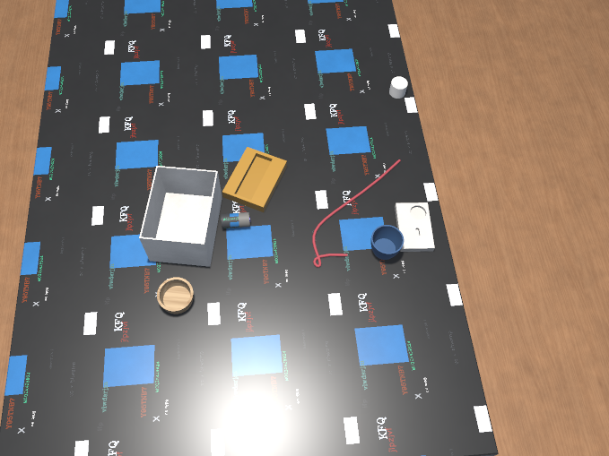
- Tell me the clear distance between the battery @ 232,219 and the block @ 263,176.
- ~18 millimeters
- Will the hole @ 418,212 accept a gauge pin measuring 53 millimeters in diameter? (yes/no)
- no
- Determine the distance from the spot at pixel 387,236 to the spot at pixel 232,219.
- ~275 millimeters
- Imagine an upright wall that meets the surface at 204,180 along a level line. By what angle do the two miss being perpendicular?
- ~90°
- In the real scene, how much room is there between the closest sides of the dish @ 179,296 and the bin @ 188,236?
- ~35 millimeters
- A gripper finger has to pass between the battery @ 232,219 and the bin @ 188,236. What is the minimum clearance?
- ~6 millimeters
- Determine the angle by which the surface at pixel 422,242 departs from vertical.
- ~90°
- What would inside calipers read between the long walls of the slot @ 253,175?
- ~34 millimeters
